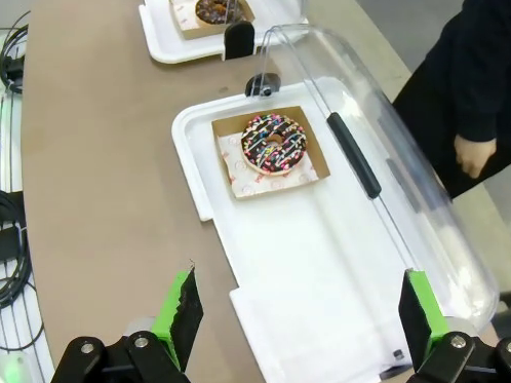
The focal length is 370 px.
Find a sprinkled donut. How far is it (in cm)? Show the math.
Pixel: (274, 142)
Endpoints: (246, 128), (299, 159)
Span in the image = sqrt((299 - 246)^2 + (159 - 128)^2) = 61 px
True span ≈ 8.8 cm
Distance from the camera = focal length * true span / span in the image = 370 * 8.8 / 61 = 53.4 cm
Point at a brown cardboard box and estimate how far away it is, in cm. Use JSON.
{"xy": [228, 126], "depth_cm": 54.1}
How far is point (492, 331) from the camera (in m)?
0.484
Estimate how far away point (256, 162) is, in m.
0.512
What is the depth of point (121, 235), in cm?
46.1
